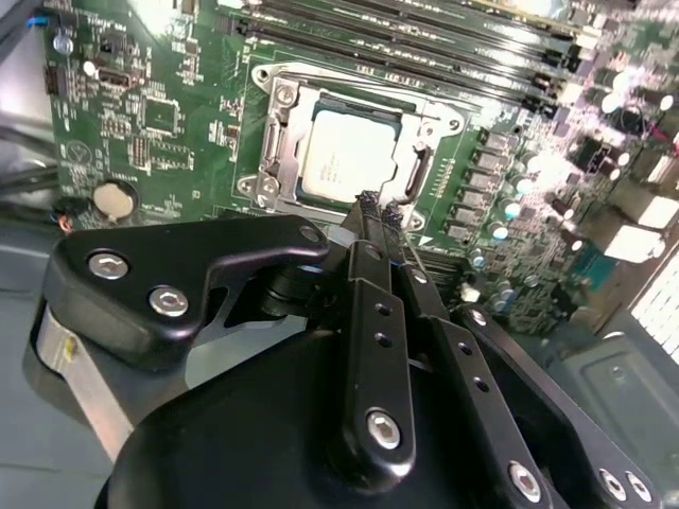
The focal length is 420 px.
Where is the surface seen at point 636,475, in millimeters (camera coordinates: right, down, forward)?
(59, 44, 82)

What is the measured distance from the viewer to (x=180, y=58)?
0.617ft

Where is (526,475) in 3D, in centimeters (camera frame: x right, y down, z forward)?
(3.0, 3.5, 6.5)

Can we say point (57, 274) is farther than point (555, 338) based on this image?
No

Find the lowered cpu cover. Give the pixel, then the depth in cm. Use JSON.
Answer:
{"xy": [277, 105], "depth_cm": 19.4}

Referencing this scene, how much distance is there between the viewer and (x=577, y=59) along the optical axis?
6.90 inches

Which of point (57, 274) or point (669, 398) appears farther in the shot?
point (669, 398)

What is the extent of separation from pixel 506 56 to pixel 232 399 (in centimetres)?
18.8

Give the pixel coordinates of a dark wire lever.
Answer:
[417, 178]

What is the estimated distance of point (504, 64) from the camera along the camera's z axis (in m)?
0.188

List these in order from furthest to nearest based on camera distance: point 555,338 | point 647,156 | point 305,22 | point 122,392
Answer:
point 555,338
point 647,156
point 305,22
point 122,392

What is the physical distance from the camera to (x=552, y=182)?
222 mm

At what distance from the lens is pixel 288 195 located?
21.6 centimetres

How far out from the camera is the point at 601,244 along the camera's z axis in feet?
0.706

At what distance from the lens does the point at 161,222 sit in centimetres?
23.2

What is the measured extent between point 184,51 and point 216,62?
0.015 m

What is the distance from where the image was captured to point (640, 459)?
0.175m

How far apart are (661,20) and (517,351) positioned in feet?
0.572

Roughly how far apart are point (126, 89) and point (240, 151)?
58 mm
